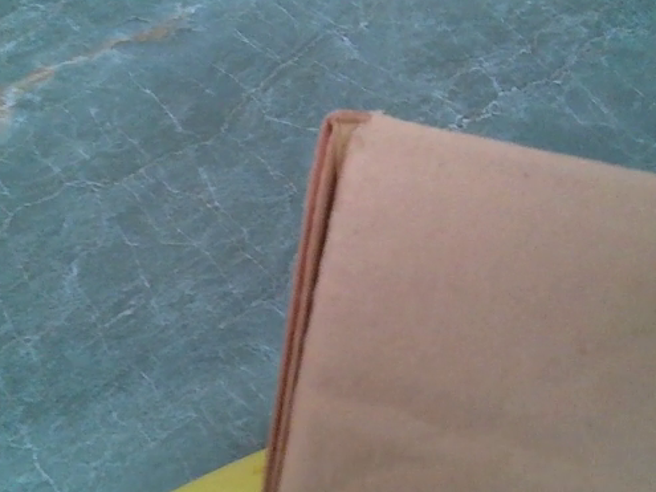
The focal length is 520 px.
What's the difference between how far the point at column 324, row 21 is and how far the point at column 13, row 348 is from the camera? No need to be exact.
Answer:
0.08m.
Range to the point at column 184, row 7? No need to be exact.
Answer:
0.20m.
What's the depth to the point at column 23, row 236? No need to be exact.
Answer:
0.15m.
Distance between the point at column 13, row 348 and the point at column 324, row 21 please
No need to be exact.
Answer:
0.16m.
The point at column 4, row 354 — depth? No need to be exact.
Answer:
0.13m.
In this image, is the point at column 237, row 346 over 0.24m away from the camera? (yes/no)
Answer:
No.
How far is the point at column 184, row 7 to the point at column 23, row 236? No need to be exact.
Answer:
0.11m.
distance camera the point at column 180, row 337
No need to be exact.
Answer:
0.14m.
